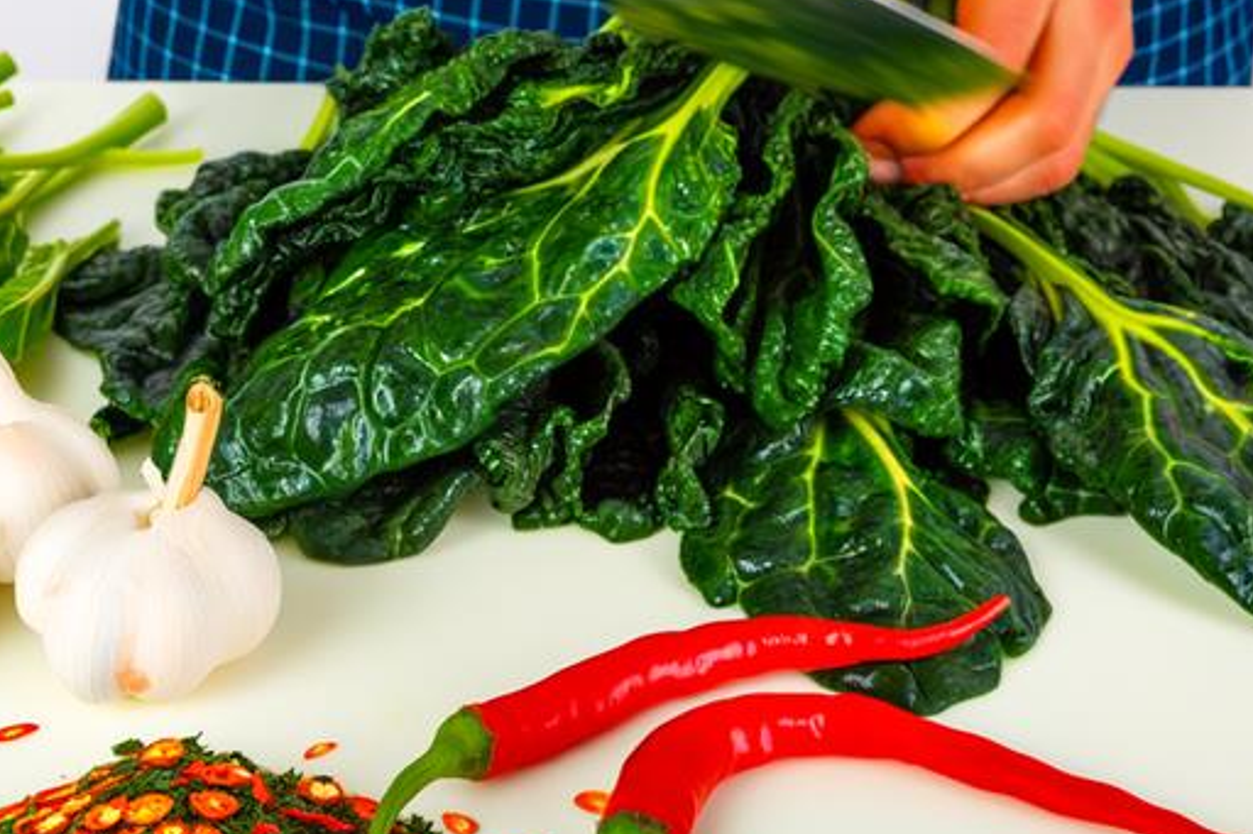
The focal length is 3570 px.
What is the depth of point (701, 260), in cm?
91.2
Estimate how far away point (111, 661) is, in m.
0.822
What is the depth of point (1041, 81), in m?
1.004
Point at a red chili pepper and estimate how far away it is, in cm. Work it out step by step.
Pixel: (637, 690)
Edge pixels: (375, 810), (1002, 597)
Span in the image = √((1002 - 375)² + (810 - 597)²) = 662 px
Real span ≈ 15.4 cm
Depth = focal length · real span / span in the image = 3570 · 15.4 / 662 = 83.0 cm
